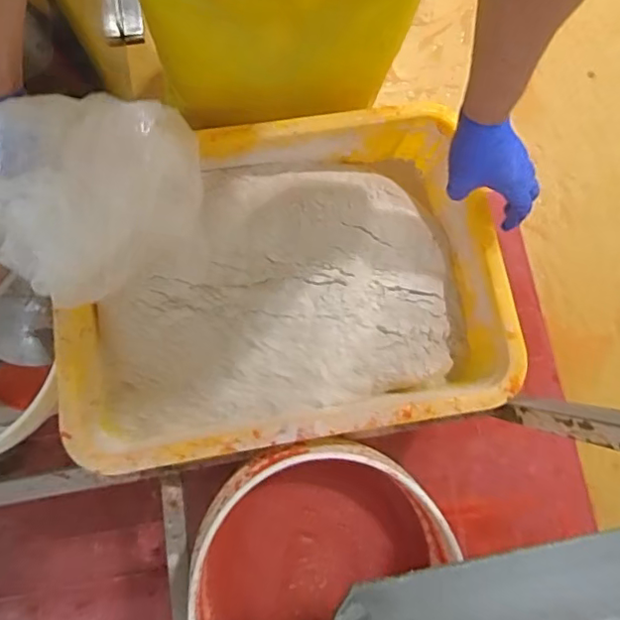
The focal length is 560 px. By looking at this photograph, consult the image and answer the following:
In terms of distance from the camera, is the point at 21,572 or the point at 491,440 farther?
the point at 491,440

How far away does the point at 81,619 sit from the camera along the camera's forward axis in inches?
38.74

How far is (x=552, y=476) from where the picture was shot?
1102 millimetres

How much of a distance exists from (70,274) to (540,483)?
92.0 centimetres

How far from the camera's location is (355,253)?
0.743m

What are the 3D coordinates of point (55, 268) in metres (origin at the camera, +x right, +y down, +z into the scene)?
(-0.228, -0.040, 0.492)

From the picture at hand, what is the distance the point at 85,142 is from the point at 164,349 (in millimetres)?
315

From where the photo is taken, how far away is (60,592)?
98.7 cm

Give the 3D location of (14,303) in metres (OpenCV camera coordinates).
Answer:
(-0.429, -0.015, 0.804)

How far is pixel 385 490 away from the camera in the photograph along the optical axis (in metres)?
0.784

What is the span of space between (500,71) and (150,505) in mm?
870

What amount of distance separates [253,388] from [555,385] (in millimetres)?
618

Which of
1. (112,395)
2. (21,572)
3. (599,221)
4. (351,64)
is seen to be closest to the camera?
(351,64)

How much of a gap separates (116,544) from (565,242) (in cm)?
108.6

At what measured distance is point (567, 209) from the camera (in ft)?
4.275

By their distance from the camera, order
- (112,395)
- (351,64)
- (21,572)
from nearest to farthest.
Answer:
(351,64)
(112,395)
(21,572)

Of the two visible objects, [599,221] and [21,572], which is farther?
[599,221]

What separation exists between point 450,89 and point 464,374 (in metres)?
0.864

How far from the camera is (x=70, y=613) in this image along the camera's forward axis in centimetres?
98.5

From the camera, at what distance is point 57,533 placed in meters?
0.994

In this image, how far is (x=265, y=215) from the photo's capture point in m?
0.732

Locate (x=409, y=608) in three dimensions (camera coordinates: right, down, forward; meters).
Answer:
(0.041, 0.122, 0.266)

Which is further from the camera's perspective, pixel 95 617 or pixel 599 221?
pixel 599 221
